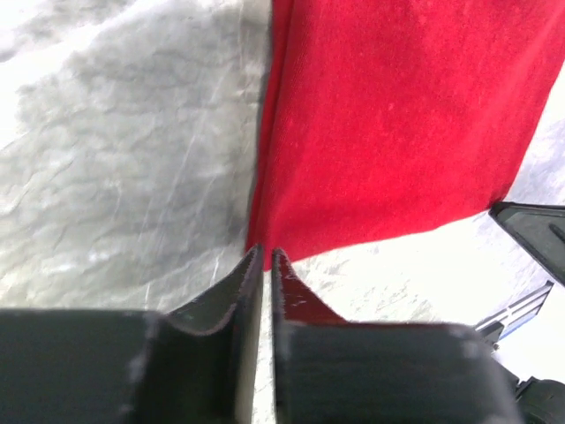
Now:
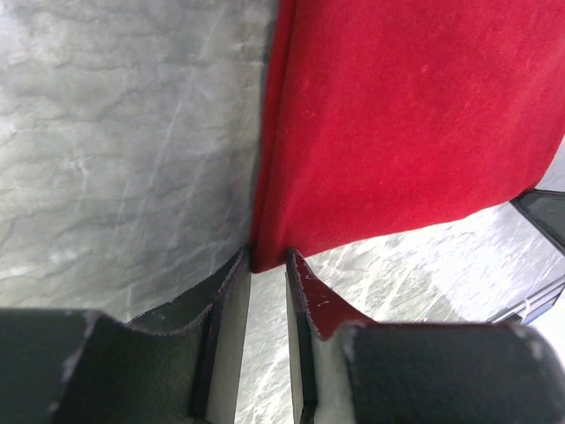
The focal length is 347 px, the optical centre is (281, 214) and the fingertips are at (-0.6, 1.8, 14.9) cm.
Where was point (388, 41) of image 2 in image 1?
[360, 87]
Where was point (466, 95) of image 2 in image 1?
[428, 127]
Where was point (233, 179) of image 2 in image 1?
[234, 196]
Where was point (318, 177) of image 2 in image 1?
[302, 195]
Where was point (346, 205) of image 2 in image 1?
[327, 217]
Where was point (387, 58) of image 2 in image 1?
[360, 99]
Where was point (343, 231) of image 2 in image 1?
[325, 239]
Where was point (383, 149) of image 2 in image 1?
[359, 171]
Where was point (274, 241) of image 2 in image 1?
[265, 247]
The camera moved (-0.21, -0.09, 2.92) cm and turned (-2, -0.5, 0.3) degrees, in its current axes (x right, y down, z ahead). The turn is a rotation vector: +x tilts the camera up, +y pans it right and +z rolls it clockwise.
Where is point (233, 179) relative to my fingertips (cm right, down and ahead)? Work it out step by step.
Same point in image 1: (234, 196)
Lens distortion: small
With the camera's turn undone = (234, 196) rotated by (2, 0.5, -0.3) degrees = (237, 184)
Shift in y = 184 - 179 = 5 px, too small to triangulate
Depth by eye ~ 13.2 cm
Right of the camera = (x - centre x) * depth / focal length = (233 - 281) * 13.2 / 347 = -1.8 cm
Down from the camera = (y - centre y) * depth / focal length = (179 - 214) * 13.2 / 347 = -1.3 cm
From the fingertips = (right, down, depth) - fingertips = (-1.8, -1.3, 13.2) - (-0.6, 1.8, 14.9) = (-1.2, -3.1, -1.7) cm
Would closing now pinch that exact spot? no
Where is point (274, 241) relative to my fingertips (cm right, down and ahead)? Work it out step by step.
Same point in image 1: (265, 247)
Lens distortion: small
With the camera's turn undone = (265, 247) rotated by (2, 0.5, -0.3) degrees = (268, 235)
Shift in x = 268 - 274 = -6 px, too small to triangulate
Depth by eye ~ 15.0 cm
Right of the camera = (x - centre x) * depth / focal length = (274 - 281) * 15.0 / 347 = -0.3 cm
Down from the camera = (y - centre y) * depth / focal length = (241 - 214) * 15.0 / 347 = 1.2 cm
From the fingertips = (right, down, depth) - fingertips = (-0.3, 1.2, 15.0) - (-0.6, 1.8, 14.9) = (0.3, -0.6, 0.1) cm
Would closing now pinch that exact spot? maybe
